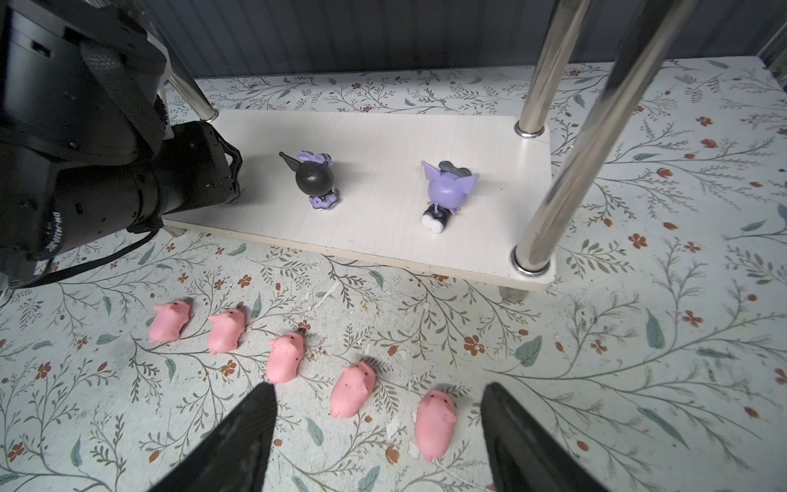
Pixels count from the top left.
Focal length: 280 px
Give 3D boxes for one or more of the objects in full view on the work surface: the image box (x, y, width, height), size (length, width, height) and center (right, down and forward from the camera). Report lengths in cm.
- pink pig toy: [207, 309, 38, 46], [4.0, 3.0, 2.7], [-18.0, 8.9, 29.7] cm
- pink pig toy: [148, 301, 42, 42], [4.0, 2.9, 2.7], [-25.6, 8.3, 31.1] cm

